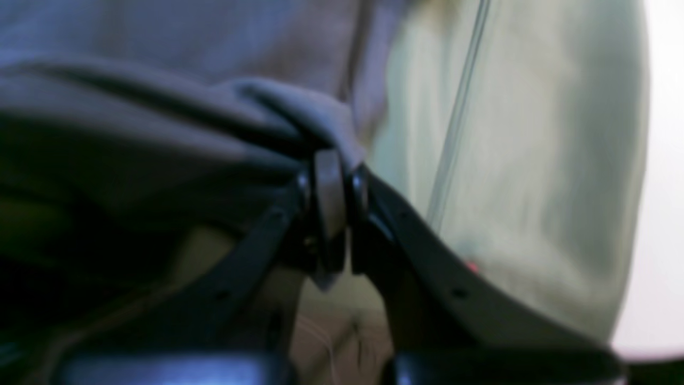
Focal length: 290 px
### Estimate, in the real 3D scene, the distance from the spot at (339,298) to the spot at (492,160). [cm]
16.2 centimeters.

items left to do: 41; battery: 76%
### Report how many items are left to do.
41 items.

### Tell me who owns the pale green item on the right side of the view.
The photo can't show who owns it.

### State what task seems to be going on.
The gripper seems to be handling a piece of grey-blue fabric, perhaps to move or fold it.

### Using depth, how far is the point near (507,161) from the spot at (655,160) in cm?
15.5 centimeters.

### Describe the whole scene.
A blurry close-up shows a dark gripper at the bottom centre against a fold of grey-blue fabric. To the right is a pale greenish surface with a darker line running along it, next to a bright white area. The lower left is dark and hard to make out.

